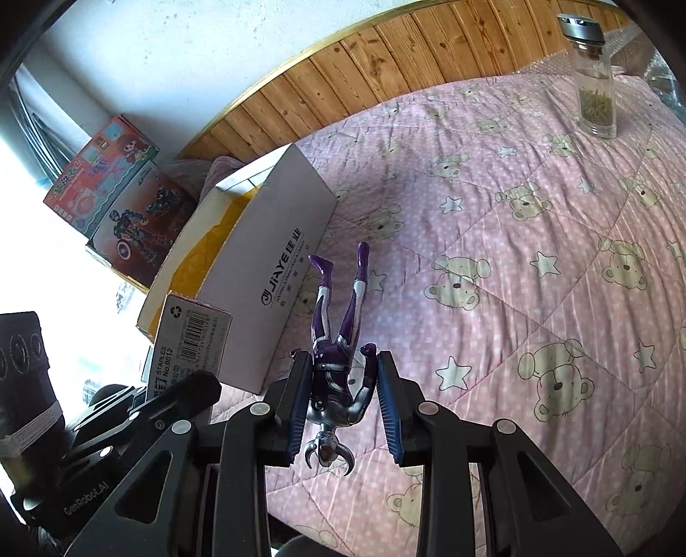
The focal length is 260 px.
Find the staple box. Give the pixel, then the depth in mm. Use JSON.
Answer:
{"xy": [188, 338], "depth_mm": 115}

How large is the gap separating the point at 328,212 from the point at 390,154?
0.151 meters

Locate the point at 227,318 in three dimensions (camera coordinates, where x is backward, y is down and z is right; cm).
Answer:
(-13.0, 1.5, -6.1)

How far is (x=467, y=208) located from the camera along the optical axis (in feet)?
0.840

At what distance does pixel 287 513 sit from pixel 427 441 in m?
0.221

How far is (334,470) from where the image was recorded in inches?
7.45

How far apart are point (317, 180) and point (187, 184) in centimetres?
83.4

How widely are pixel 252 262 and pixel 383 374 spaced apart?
208 mm

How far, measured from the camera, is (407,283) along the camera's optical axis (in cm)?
25.3

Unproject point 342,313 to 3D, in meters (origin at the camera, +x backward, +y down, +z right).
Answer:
(-0.276, 0.025, -0.001)

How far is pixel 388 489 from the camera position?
0.521 ft

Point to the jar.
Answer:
(593,72)

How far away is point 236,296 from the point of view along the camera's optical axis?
250mm

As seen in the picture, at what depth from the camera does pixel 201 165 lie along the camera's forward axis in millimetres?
814

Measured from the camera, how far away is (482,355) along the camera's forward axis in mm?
180

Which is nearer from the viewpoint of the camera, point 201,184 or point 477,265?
point 477,265

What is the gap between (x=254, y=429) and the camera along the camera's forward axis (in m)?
0.067

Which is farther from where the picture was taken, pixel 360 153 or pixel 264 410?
pixel 360 153

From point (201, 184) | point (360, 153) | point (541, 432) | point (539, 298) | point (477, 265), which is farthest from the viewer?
point (201, 184)
